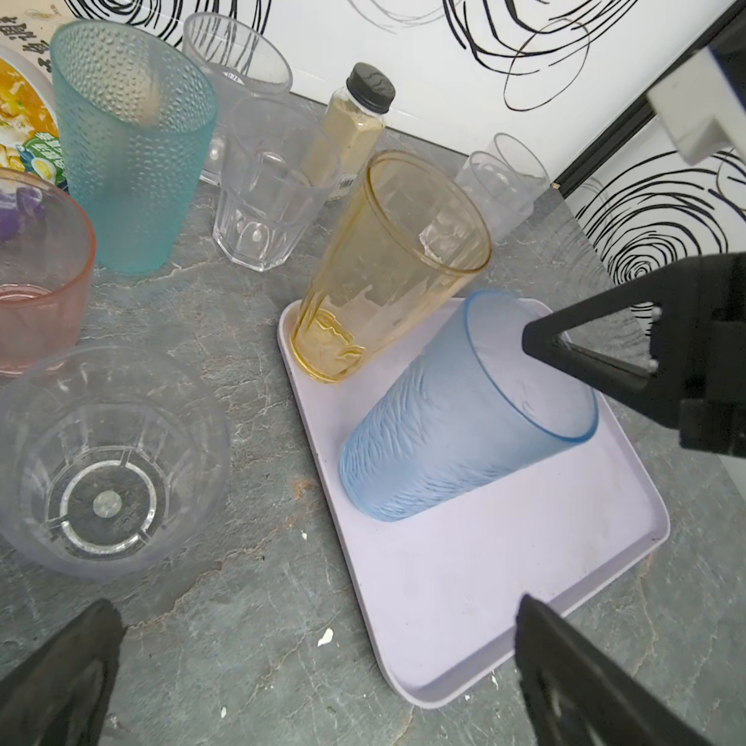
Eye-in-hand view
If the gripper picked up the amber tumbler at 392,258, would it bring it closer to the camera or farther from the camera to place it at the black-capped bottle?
Farther.

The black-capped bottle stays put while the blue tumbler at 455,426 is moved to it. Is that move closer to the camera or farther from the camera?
Farther.

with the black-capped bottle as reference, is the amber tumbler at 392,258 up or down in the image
Down.

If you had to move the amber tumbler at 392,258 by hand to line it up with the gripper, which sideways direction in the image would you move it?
Left.

